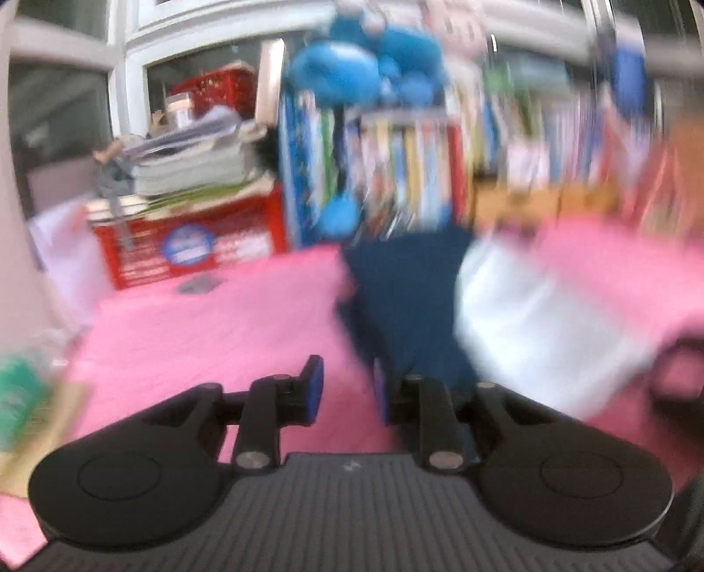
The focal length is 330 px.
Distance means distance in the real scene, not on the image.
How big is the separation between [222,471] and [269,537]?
0.77 inches

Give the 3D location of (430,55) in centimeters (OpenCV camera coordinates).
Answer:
(15.1, -44.3, 50.4)

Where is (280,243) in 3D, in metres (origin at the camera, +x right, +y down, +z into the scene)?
(-0.124, -0.076, 0.564)

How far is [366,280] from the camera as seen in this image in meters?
0.294

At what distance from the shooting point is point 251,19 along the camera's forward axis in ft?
1.781

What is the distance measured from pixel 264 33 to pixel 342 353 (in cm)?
71.2

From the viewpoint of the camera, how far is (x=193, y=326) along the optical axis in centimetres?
39.4

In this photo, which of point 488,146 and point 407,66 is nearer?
point 407,66

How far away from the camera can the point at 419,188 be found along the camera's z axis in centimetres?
63.2

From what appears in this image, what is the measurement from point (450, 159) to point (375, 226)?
0.207m

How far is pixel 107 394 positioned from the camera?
27.3 cm

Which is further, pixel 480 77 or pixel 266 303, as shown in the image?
pixel 480 77

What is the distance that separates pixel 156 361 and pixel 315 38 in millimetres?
622

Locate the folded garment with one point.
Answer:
(440, 299)

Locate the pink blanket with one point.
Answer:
(211, 326)

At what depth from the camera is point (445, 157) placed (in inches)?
23.72

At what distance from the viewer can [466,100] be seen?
23.22 inches

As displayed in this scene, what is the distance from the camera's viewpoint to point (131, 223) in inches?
18.88

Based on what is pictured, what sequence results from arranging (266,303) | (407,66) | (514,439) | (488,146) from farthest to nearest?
1. (488,146)
2. (407,66)
3. (266,303)
4. (514,439)
